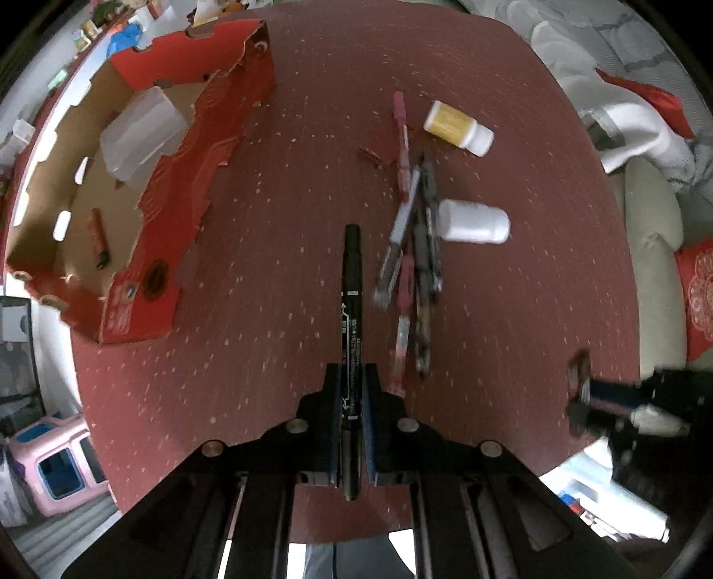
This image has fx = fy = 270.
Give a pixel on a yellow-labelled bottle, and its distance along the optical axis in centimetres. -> (457,128), 19.7 cm
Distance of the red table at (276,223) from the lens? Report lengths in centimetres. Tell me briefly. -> Somewhere near 21.5 cm.
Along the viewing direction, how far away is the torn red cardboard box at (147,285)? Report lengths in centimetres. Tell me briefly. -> It's 14.6 cm away.
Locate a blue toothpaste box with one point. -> I can't answer that: there isn't a blue toothpaste box in the photo.
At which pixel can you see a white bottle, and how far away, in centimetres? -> (475,222), 19.2 cm
